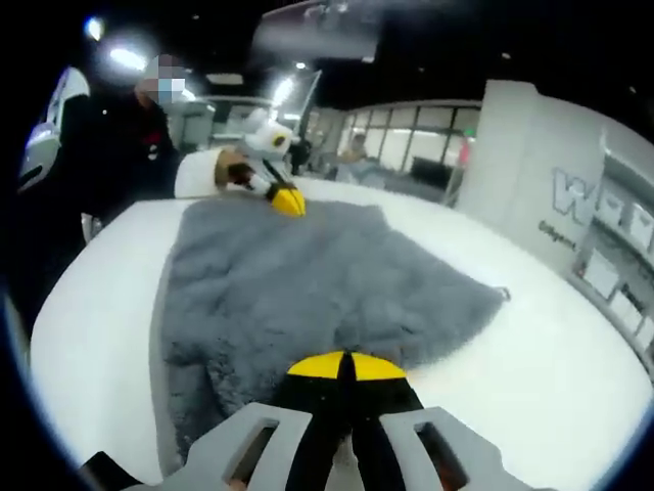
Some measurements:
**Question:** Who is nearer to the camera, the surface at <468, 402> or the surface at <449, 121>? Answer in a sentence.
**Answer:** Of the surface at <449, 121> and the surface at <468, 402>, the one nearer the lens is the surface at <468, 402>.

**Question:** Depth estimate for the surface at <271, 143>, please. No need to be exact. Answer in a sentence.
**Answer:** Judging by eye, the surface at <271, 143> is 0.33 meters from the camera.

**Question:** Estimate the true distance between the surface at <280, 193> and the surface at <402, 395>. No need to be exact. Answer in a sentence.
**Answer:** Going straight from the surface at <280, 193> to the surface at <402, 395> covers 0.31 meters.

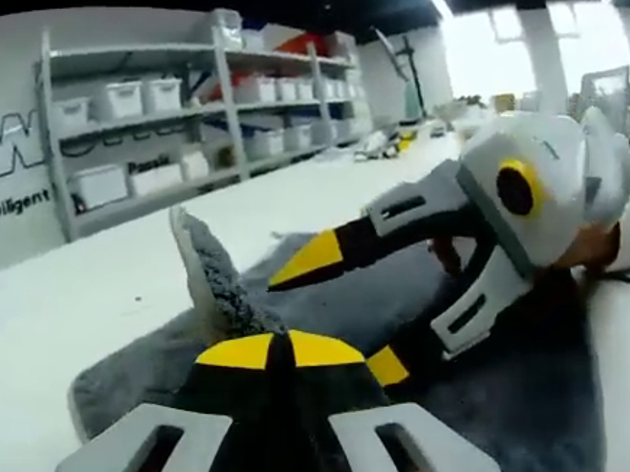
**Question:** Who is nearer to the camera, the surface at <118, 79> or the surface at <314, 262>? Answer in a sentence.
**Answer:** Of the surface at <314, 262> and the surface at <118, 79>, the one nearer the lens is the surface at <314, 262>.

**Question:** Depth estimate for the surface at <439, 64>, please. No need to be exact. Answer in a sentence.
**Answer:** Judging by eye, the surface at <439, 64> is 4.74 meters from the camera.

**Question:** Estimate the true distance between the surface at <423, 156> and the surface at <439, 64>. No need to be exact. Answer in a sentence.
**Answer:** Going straight from the surface at <423, 156> to the surface at <439, 64> covers 5.06 meters.

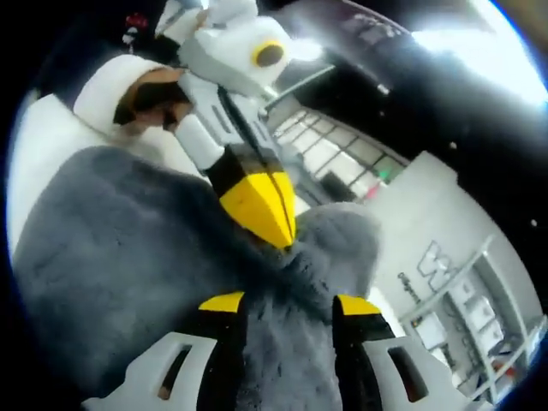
**Question:** Who is nearer to the camera, the surface at <316, 115> or the surface at <390, 230>? Answer in a sentence.
**Answer:** Of the surface at <390, 230> and the surface at <316, 115>, the one nearer the lens is the surface at <390, 230>.

**Question:** Depth estimate for the surface at <424, 175>, please. No need to be exact. Answer in a sentence.
**Answer:** Judging by eye, the surface at <424, 175> is 2.18 meters from the camera.

**Question:** Estimate the true distance between the surface at <396, 189> and the surface at <316, 115>. No need to be exact. Answer in a sentence.
**Answer:** Going straight from the surface at <396, 189> to the surface at <316, 115> covers 4.16 meters.

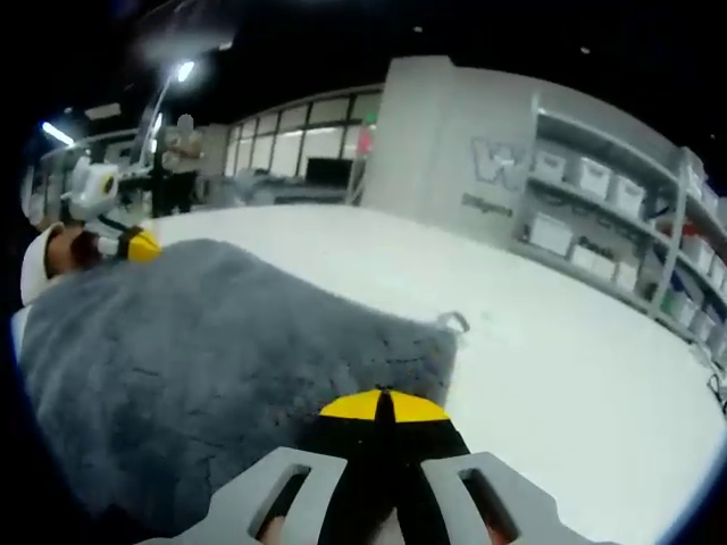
**Question:** Who is nearer to the camera, the surface at <298, 186> or the surface at <252, 164>? Answer in a sentence.
**Answer:** Of the surface at <252, 164> and the surface at <298, 186>, the one nearer the lens is the surface at <298, 186>.

**Question:** Depth estimate for the surface at <464, 135>, please. No need to be exact. Answer in a sentence.
**Answer:** Judging by eye, the surface at <464, 135> is 2.08 meters from the camera.

**Question:** Estimate the true distance between the surface at <298, 186> and the surface at <468, 396>. No need to be exact. Answer in a sentence.
**Answer:** Going straight from the surface at <298, 186> to the surface at <468, 396> covers 2.43 meters.

